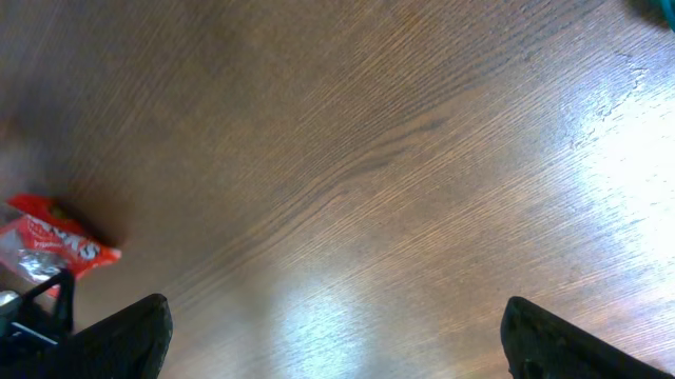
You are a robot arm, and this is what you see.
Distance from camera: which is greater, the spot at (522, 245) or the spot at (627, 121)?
the spot at (522, 245)
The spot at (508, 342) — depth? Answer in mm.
around 92 millimeters
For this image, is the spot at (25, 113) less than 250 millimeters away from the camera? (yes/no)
no
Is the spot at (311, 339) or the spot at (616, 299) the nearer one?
the spot at (616, 299)
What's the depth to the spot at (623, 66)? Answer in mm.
around 220 millimeters
